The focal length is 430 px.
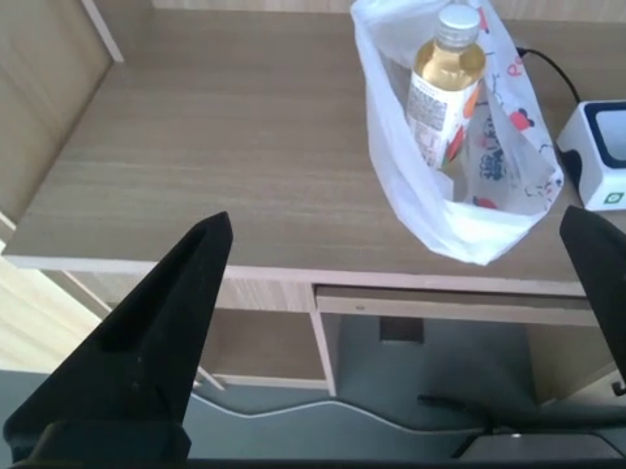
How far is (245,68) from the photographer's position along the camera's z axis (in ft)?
2.045

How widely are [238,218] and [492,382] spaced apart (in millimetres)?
831

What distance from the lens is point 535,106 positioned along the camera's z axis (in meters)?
0.455

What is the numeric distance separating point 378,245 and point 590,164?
0.787ft

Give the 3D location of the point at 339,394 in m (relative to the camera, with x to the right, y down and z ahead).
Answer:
(0.065, 0.380, 1.021)

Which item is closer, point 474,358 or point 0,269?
point 0,269

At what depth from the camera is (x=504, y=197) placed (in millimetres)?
459

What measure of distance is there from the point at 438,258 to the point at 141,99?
437 mm

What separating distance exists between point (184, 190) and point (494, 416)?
0.870m

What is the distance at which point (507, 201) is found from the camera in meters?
0.451

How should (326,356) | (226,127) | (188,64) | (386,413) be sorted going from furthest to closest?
1. (386,413)
2. (326,356)
3. (188,64)
4. (226,127)

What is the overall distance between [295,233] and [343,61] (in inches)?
12.04

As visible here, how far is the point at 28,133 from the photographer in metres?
0.517

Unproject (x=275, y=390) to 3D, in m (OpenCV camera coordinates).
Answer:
(-0.086, 0.374, 1.042)

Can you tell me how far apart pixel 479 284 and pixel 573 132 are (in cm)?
21.1

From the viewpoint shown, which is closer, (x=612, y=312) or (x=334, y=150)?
(x=612, y=312)

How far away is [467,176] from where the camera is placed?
1.590 ft

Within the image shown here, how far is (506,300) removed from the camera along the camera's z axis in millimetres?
488

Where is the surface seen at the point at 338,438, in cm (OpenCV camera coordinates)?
(5.9, 46.3, 97.0)

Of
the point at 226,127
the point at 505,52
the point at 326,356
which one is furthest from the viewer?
the point at 326,356

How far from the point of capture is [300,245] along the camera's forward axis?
0.444 meters

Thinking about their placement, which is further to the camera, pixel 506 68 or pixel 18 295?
pixel 18 295

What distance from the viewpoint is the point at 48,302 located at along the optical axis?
652 millimetres
